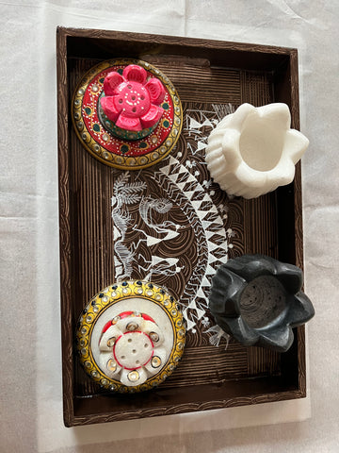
How far apart, point to point, are the ornate enamel lid at (126, 113) and the dark grey lotus candle holder at (260, 301)? Tell me briefly.
The distance is about 0.191 metres.

I want to know how far the wooden tray at (241, 223) is from the camera. Tell me briefly.
Approximately 0.591 metres.

Camera-to-ornate enamel lid at (126, 113) range? Tell me briefly.
Depth: 0.532 metres.

